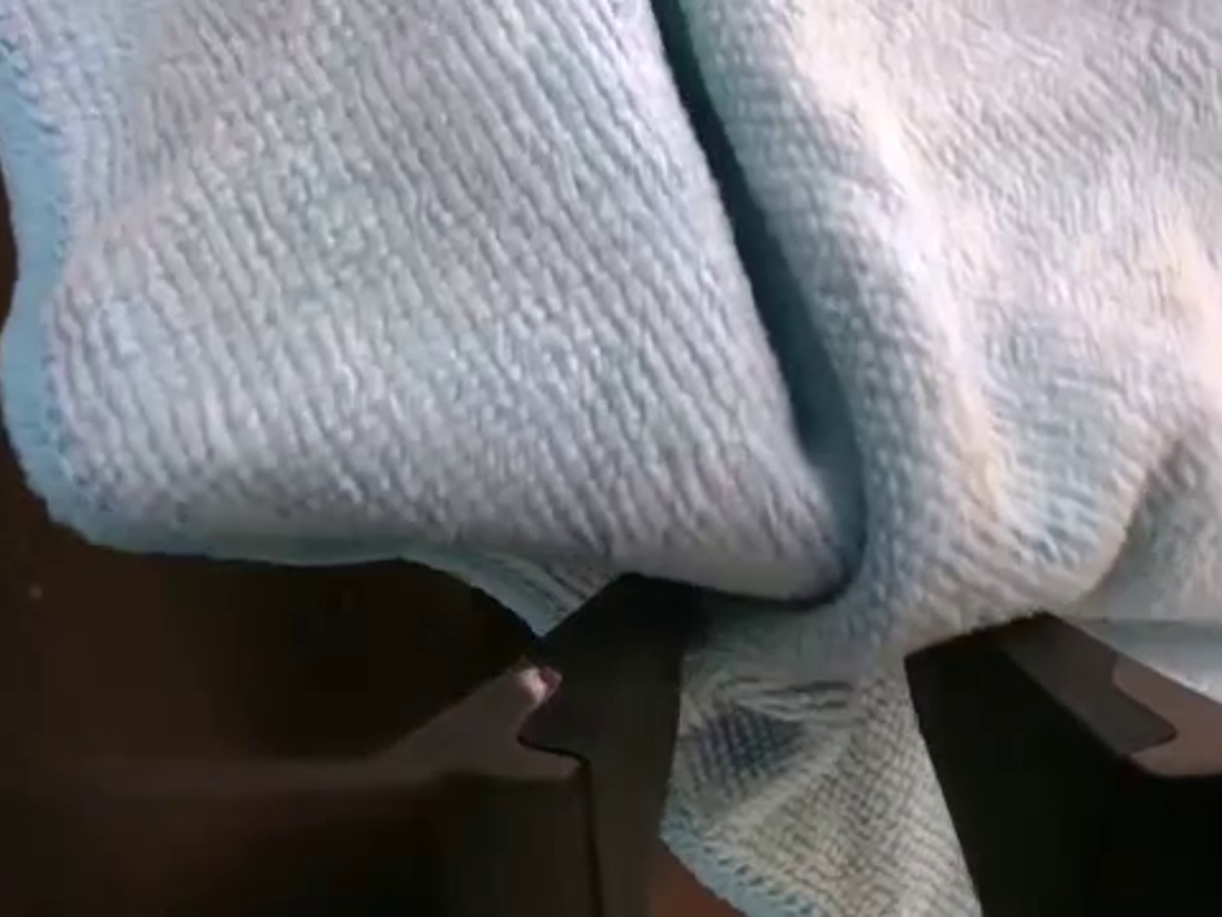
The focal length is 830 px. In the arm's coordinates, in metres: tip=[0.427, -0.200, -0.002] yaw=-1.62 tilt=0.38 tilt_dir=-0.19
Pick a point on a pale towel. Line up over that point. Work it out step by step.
Pale towel: at (762, 306)
Spot straight below the gripper: (811, 594)
Offset right in the image ≈ -0.010 m
Offset up in the image ≈ 0.032 m
Image right, in the arm's axes = (cos(yaw), sin(yaw)) = (cos(-1.62), sin(-1.62)) = (-0.049, -0.999)
Image up, in the arm's axes = (-sin(yaw), cos(yaw)) = (0.999, -0.049)
Move = offset right · image right + offset up · image up = -0.010 · (-0.049, -0.999) + 0.032 · (0.999, -0.049) = (0.032, 0.008) m
Target = tip + move = (0.427, -0.200) + (0.032, 0.008) = (0.459, -0.192) m
Distance to move = √(0.032² + 0.008²) = 0.033 m
Lined up before moving (within 0.02 m)? 0.033 ≥ 0.02, so no
